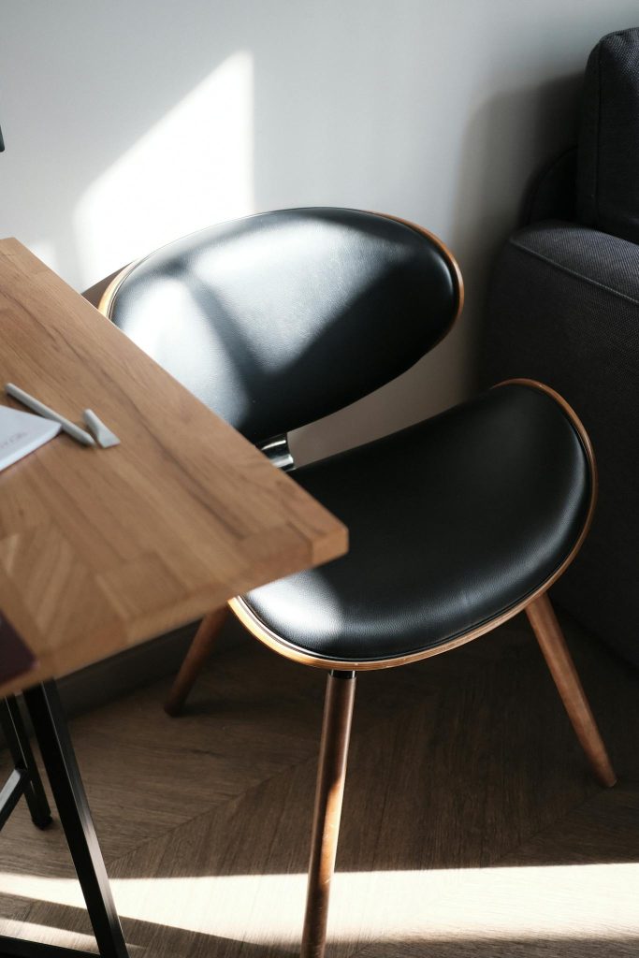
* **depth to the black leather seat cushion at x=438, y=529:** 163 centimeters
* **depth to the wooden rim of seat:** 153 centimeters
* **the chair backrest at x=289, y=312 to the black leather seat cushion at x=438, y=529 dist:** 33 centimeters
